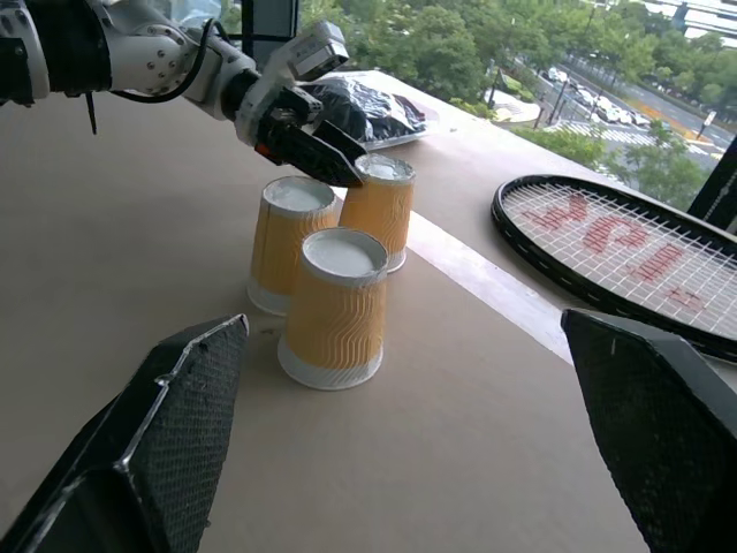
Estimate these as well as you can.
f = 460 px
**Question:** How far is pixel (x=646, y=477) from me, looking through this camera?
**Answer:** Approximately 7.2 centimetres

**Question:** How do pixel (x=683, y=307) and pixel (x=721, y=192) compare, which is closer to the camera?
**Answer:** Pixel (x=683, y=307)

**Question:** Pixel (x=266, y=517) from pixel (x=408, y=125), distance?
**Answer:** Approximately 53.6 centimetres

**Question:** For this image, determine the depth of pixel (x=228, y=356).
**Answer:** Approximately 9.1 centimetres

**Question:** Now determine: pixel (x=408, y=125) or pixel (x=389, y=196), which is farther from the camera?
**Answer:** Pixel (x=408, y=125)

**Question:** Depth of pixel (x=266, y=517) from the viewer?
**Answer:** Approximately 21.7 centimetres

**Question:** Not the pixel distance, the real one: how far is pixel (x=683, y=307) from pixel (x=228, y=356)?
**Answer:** Approximately 42.8 centimetres

